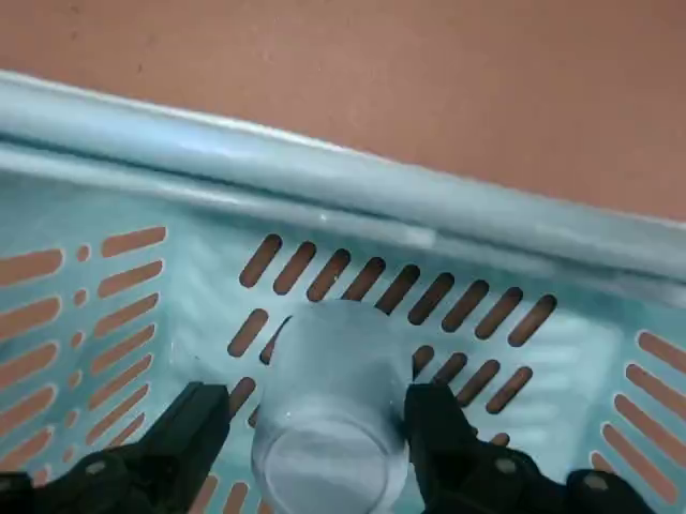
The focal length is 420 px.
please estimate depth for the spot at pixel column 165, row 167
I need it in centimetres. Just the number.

6.1

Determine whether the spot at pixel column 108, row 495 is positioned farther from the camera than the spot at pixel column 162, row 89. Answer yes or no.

no

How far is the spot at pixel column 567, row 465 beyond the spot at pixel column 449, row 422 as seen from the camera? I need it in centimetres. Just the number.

11.9

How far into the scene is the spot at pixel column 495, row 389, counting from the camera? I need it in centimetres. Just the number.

22.7

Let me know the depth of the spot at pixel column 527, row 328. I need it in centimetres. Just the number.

21.8

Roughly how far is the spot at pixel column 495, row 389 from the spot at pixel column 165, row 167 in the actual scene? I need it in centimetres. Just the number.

21.5

